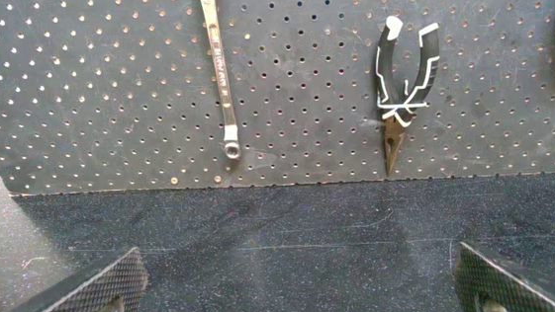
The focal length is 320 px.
<question>left or right for the pegboard at (101,109)
(A) left (B) right</question>
<answer>A</answer>
<question>left or right for the silver wrench at (232,151)
(A) left (B) right</question>
<answer>A</answer>
<question>What is the forward (approach-axis) distance from the jaw tips to the pegboard at (101,109)?
(A) 2.9 cm (B) 24.0 cm (C) 11.9 cm (D) 5.9 cm</question>
<answer>B</answer>
<question>Along the direction of approach, how far does the silver wrench at (232,151) lie ahead of the tips?
(A) 15.4 cm (B) 23.6 cm</question>
<answer>B</answer>
